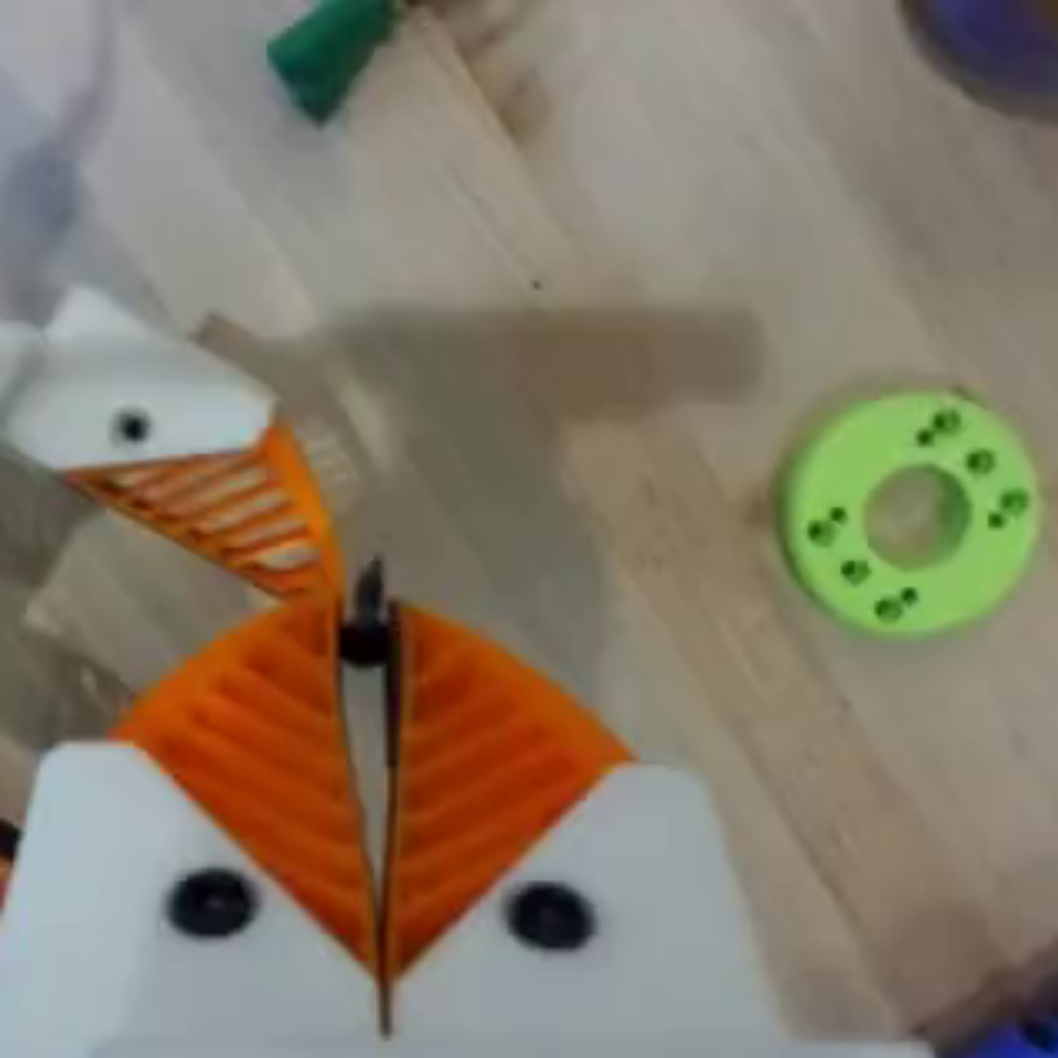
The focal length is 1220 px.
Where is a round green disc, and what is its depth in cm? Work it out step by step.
Position in the image: (906, 432)
Opposite edges: (782, 513), (1039, 513)
Span in pixels = 1039 - 782 = 257 px
True span ≈ 9.1 cm
Depth = focal length * true span / span in pixels = 1220 * 9.1 / 257 = 43.2 cm
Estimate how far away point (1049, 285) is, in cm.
43.9
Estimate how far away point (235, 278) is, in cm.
44.3
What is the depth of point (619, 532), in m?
0.459
